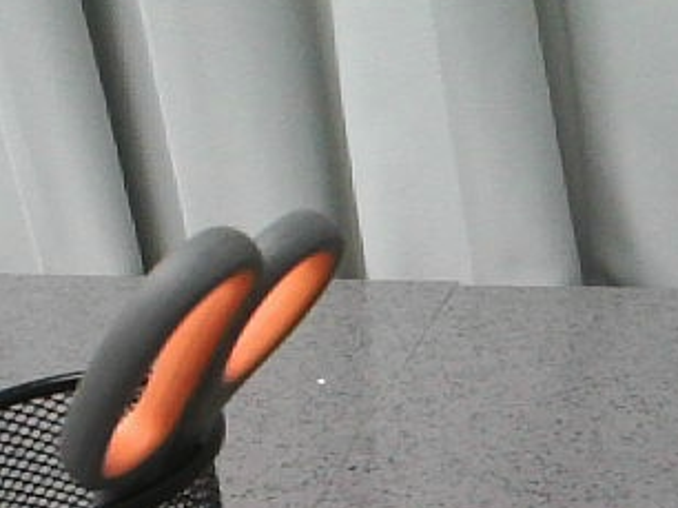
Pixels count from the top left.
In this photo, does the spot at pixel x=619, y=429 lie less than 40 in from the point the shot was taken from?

yes

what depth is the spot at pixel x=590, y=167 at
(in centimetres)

Close to 63.9 cm.

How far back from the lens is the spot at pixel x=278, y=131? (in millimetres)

The camera is 666 mm from the spot at pixel x=278, y=131.

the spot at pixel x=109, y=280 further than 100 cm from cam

no

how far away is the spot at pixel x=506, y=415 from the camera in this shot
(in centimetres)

I'd estimate 47.6 cm.

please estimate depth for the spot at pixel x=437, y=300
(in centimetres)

60.7 cm or so.

